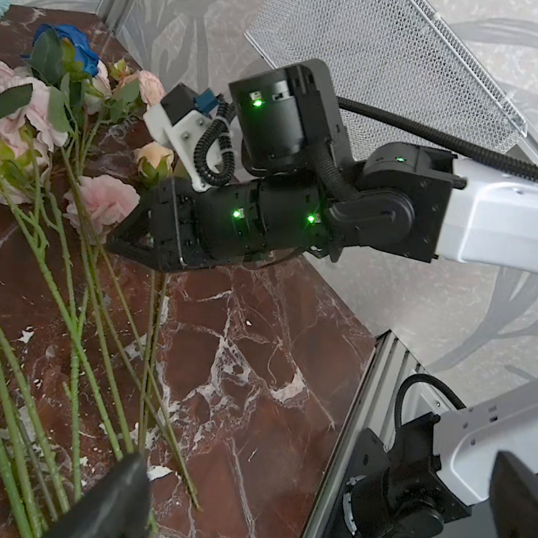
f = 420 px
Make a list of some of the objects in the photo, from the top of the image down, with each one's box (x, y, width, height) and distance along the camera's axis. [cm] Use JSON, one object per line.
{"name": "blue artificial rose", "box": [33, 24, 66, 53], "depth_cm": 49.3}
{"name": "pink artificial flower", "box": [84, 60, 28, 55], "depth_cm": 53.3}

